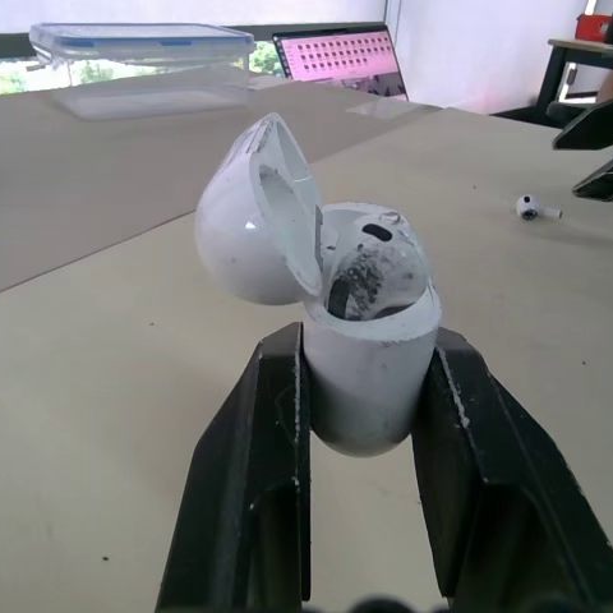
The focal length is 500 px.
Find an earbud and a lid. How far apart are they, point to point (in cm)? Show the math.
Earbud: pixel (529, 207), depth ≈ 32.2 cm
Lid: pixel (67, 41), depth ≈ 41.0 cm
Gap across the image ≈ 37.7 cm
Depth gap = 41.0 - 32.2 = 8.8 cm
Distance = √(gap across the image² + depth gap²) = √(37.7² + 8.8²) = 38.7 cm
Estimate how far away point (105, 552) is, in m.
0.125
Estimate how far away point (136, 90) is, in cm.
45.8
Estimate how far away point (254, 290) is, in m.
0.065
